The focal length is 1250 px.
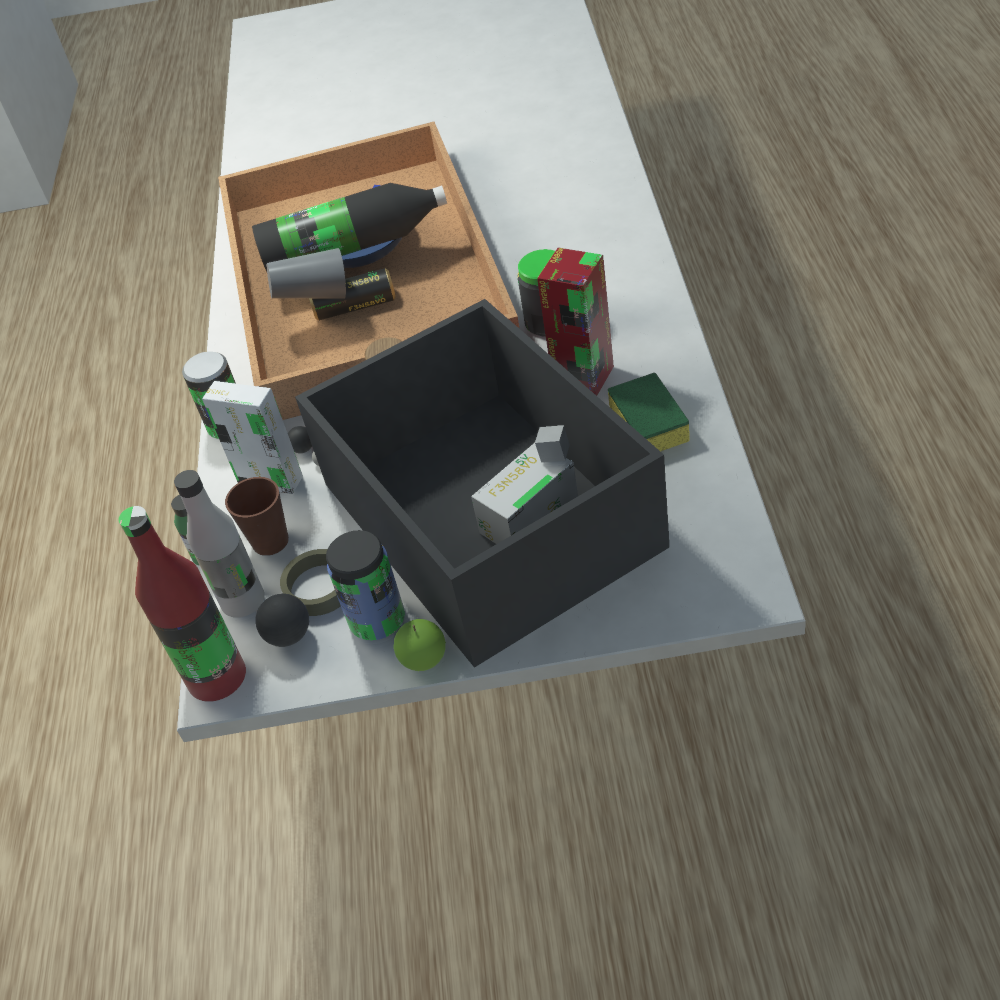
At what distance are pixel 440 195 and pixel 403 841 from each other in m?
1.086

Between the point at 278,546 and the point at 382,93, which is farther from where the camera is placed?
the point at 382,93

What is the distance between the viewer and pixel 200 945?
2065 millimetres

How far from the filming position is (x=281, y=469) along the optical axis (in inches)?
68.16

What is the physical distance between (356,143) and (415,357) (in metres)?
0.710

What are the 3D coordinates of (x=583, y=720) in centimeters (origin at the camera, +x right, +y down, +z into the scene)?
(15.1, 39.8, 225.7)

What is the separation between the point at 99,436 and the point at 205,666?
1.640 meters

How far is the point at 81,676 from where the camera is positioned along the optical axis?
2.486m

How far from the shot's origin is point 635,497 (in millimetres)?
1501

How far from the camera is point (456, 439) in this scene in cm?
179.3

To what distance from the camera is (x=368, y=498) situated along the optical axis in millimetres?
1564

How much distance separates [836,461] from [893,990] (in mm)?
1099

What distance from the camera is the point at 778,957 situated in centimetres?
192.1

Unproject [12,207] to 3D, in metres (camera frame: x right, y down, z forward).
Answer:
(-1.450, -0.870, 3.719)

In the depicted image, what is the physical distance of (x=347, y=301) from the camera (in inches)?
78.47

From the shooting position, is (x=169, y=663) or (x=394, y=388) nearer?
(x=394, y=388)

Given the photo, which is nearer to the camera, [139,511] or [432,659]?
[139,511]

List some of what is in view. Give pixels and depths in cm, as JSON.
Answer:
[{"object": "sponge", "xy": [650, 411], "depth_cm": 172.4}, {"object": "bottle", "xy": [219, 549], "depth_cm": 153.2}]
